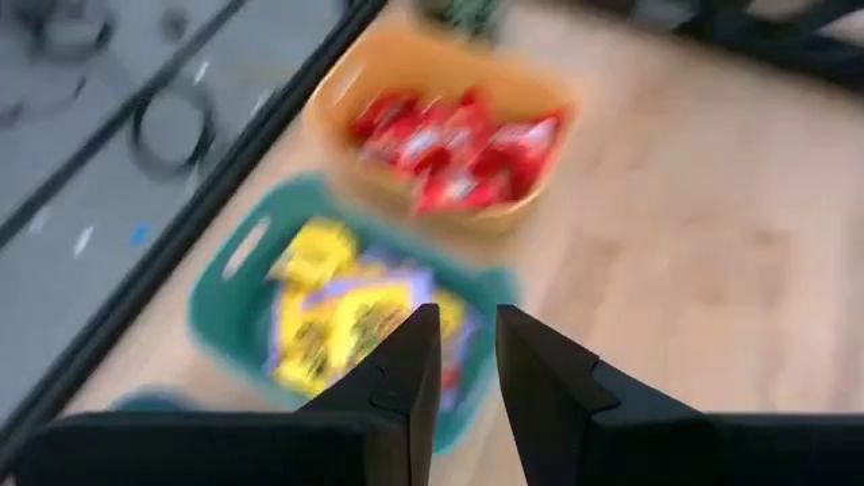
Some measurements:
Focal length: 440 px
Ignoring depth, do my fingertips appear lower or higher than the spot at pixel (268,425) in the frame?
higher
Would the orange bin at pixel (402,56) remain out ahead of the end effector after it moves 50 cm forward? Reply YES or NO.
NO
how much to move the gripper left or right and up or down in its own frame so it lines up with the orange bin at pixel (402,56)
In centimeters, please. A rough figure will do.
left: 4 cm, up: 9 cm
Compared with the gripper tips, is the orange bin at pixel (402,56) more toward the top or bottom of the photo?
top
